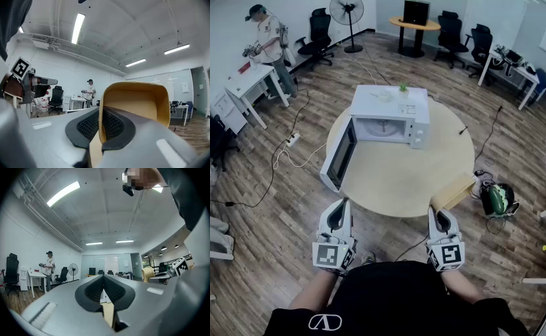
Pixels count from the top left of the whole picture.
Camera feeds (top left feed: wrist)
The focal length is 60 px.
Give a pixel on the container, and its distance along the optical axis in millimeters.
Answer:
[134,106], 126 millimeters

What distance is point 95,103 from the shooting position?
3.541 metres

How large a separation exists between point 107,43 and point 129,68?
287.8cm

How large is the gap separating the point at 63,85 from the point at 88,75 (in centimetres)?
156.9

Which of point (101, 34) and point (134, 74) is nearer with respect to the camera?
point (101, 34)

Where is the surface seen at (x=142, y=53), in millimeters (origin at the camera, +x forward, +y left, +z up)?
(3065, -2465, 1992)

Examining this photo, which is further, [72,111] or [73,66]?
[73,66]

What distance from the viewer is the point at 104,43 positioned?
287.9cm

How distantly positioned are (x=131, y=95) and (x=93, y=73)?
368.2 cm

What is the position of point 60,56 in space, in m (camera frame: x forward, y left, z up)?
(2.601, 2.540, 1.563)

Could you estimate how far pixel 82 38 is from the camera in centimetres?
240.5

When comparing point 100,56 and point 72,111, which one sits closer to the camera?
point 72,111

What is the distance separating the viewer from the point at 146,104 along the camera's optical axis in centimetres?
12.8

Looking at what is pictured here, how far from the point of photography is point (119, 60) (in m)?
4.373

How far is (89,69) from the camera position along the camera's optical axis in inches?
138.81

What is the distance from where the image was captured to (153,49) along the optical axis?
254.9cm

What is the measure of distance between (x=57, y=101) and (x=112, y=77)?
3.857 m

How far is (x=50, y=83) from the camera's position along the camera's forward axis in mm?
170
